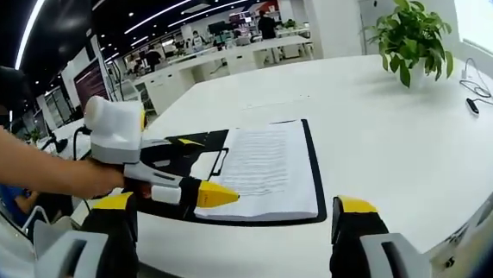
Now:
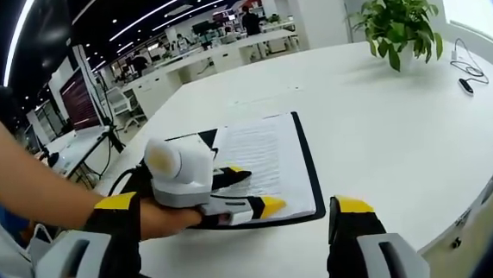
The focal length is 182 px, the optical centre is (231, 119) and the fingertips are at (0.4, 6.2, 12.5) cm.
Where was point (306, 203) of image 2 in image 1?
[309, 206]
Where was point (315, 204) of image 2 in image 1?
[317, 207]
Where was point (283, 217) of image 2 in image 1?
[286, 217]
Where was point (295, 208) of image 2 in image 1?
[298, 210]
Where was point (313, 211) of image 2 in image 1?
[315, 214]
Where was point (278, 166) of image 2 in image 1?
[286, 169]
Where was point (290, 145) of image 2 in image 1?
[298, 150]
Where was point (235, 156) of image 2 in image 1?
[245, 157]
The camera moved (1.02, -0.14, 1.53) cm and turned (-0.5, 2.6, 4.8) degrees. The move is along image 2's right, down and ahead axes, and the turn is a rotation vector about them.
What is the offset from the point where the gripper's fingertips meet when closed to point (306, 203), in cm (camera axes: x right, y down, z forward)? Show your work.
In image 1: (309, 206)
Lens distortion: too large to triangulate
Depth by eye ~ 23.5 cm
Right of the camera ~ 11.2 cm
Down from the camera ~ 12.4 cm
From the fingertips = (right, down, depth) - fingertips = (11.2, 12.4, 23.5) - (0.4, 6.2, 12.5) = (10.8, 6.2, 11.0) cm
Would the fingertips close on that exact spot? no
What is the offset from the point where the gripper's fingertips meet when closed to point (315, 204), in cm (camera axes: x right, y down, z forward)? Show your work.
In image 1: (317, 207)
Lens distortion: too large to triangulate
Depth by eye ~ 23.3 cm
Right of the camera ~ 12.6 cm
Down from the camera ~ 12.7 cm
From the fingertips = (right, down, depth) - fingertips = (12.6, 12.7, 23.3) - (0.4, 6.2, 12.5) = (12.2, 6.5, 10.8) cm
Would the fingertips close on that exact spot? no
